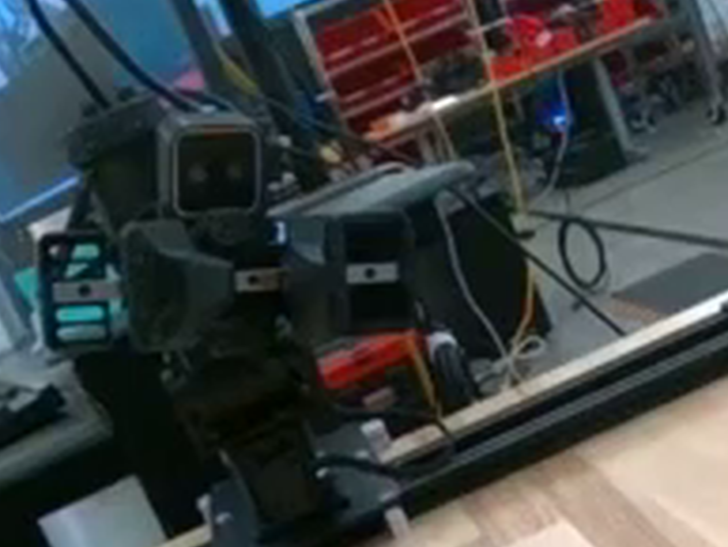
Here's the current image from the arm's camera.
Compute the depth of the spot at pixel (469,420) in camera coordinates. Measure in centimetres. Answer in JSON. -> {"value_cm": 85.3}
Could you estimate how far the spot at pixel (47,322) is from the camera in centimetres? Answer in JSON. -> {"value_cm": 57.6}
How far is the spot at pixel (620,69) from me, looking through this camera in centimetres? Answer in JSON. -> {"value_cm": 567.0}
The spot at pixel (639,99) closer than the spot at pixel (401,537)? Answer in JSON. -> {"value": false}
Camera-wise, the spot at pixel (695,54) or the spot at pixel (231,232), which is closer? Answer in JSON. -> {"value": "spot at pixel (231,232)"}
